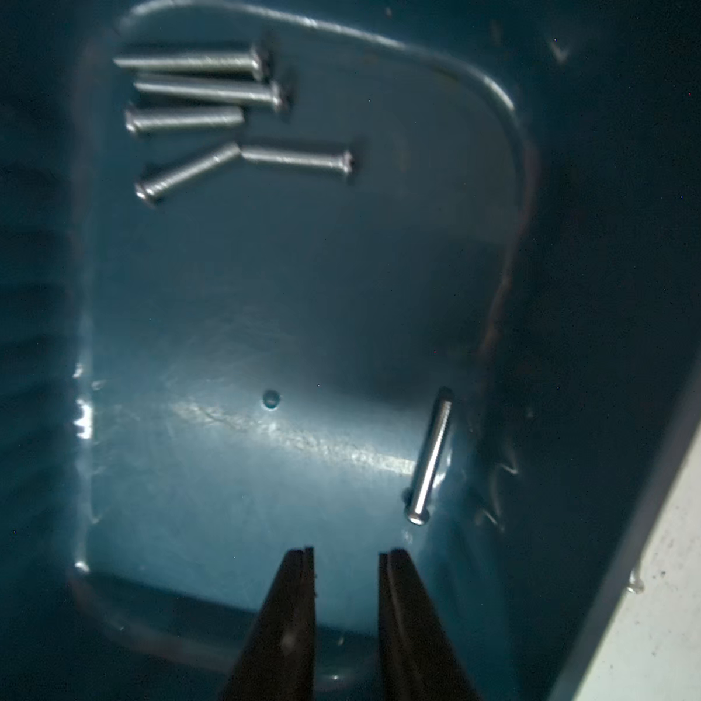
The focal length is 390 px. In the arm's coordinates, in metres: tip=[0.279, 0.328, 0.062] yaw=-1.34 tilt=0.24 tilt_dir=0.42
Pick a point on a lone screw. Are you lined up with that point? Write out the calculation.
Lone screw: at (430, 462)
Spot straight below the gripper: (367, 466)
Error right in the picture ~ 0.022 m
Error up in the picture ~ 0.003 m
Picture right, in the arm's axes = (cos(yaw), sin(yaw)) = (cos(-1.34), sin(-1.34)) = (0.229, -0.973)
Picture up, in the arm's axes = (-sin(yaw), cos(yaw)) = (0.973, 0.229)
Move = error right * picture right + error up * picture up = 0.022 * (0.229, -0.973) + 0.003 * (0.973, 0.229) = (0.008, -0.021) m
Target = tip + move = (0.279, 0.328) + (0.008, -0.021) = (0.287, 0.307) m
Length of the move = sqrt(0.008**2 + (-0.021)**2) = 0.022 m
Lined up (within 0.02 m)? 0.022 >= 0.02, so no
